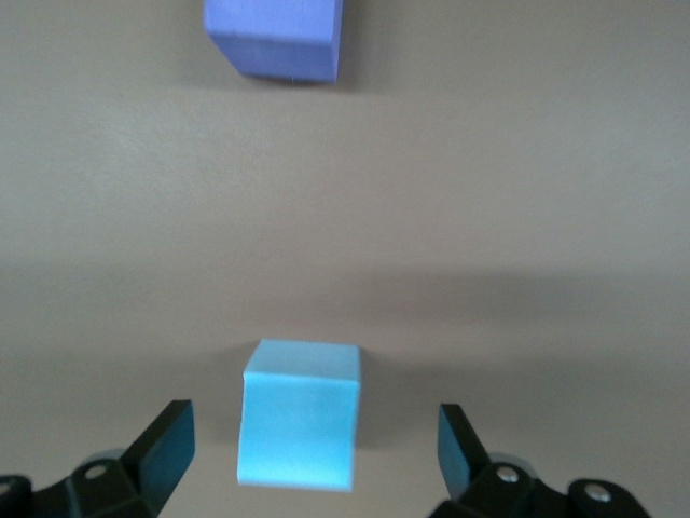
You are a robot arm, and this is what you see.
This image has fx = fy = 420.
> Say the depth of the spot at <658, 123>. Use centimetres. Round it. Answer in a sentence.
That's 26 cm.
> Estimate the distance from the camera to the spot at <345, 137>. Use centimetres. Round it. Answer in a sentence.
Its depth is about 26 cm.
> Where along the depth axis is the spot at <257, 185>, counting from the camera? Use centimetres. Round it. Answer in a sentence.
The depth is 26 cm.
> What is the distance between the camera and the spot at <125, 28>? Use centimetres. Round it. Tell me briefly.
About 25 cm.
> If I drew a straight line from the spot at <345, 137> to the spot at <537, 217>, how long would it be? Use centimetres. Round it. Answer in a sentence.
It comes to 13 cm.
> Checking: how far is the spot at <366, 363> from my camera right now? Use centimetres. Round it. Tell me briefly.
Somewhere near 27 cm.
